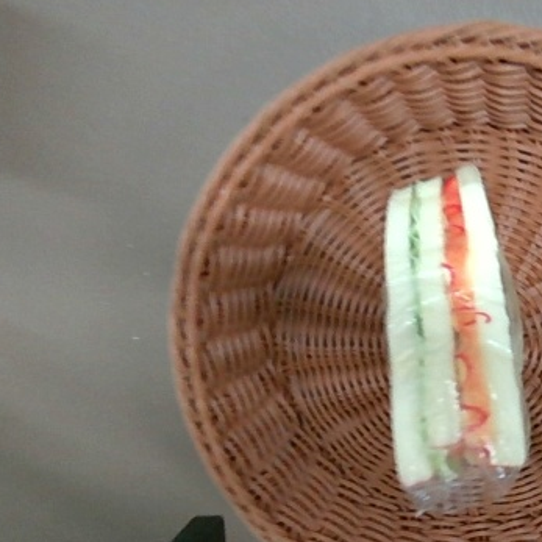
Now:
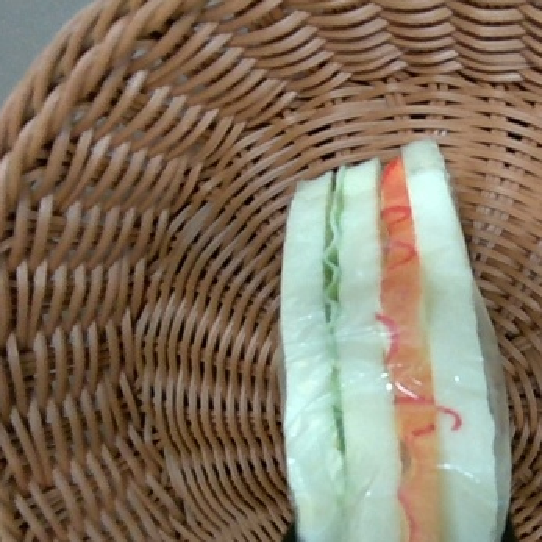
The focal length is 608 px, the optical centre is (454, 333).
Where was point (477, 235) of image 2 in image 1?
[501, 223]
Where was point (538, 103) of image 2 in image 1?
[537, 141]
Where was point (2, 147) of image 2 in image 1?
[224, 175]
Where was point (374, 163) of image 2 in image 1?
[438, 179]
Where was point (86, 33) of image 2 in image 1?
[280, 110]
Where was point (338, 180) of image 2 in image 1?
[416, 189]
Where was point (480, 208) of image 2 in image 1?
[503, 206]
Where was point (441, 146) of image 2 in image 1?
[479, 168]
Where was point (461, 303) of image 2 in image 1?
[492, 257]
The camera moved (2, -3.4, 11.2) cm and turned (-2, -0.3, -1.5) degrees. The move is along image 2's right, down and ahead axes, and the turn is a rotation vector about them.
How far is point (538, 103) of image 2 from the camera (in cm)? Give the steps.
In image 1: (537, 141)
Lens distortion: small
With the camera's turn undone = (537, 141) rotated by (2, 0.3, 1.5) degrees = (547, 120)
Parallax in y = 120 − 103 = 17 px
Pixels from centre = 120 − 333 = -213 px
Depth = (focal length × move down − pixels from centre × move ahead) / parallax = (608 × (-3.4) − (-213) × 11.2) / 17 = (-2067.2 − (-2385.6)) / 17 = 318.4 / 17 = 18.7 cm
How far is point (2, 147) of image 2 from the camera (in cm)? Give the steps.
In image 1: (224, 175)
Lens distortion: small
With the camera's turn undone = (224, 175) rotated by (2, 0.3, 1.5) degrees = (230, 146)
Parallax in x = 230 − 2 = 228 px
Pixels from centre = 230 − 454 = -224 px
Depth = (focal length × move right − pixels from centre × move ahead) / parallax = (608 × 2 − (-224) × 11.2) / 228 = (1216 − (-2508.8)) / 228 = 3724.8 / 228 = 16.3 cm
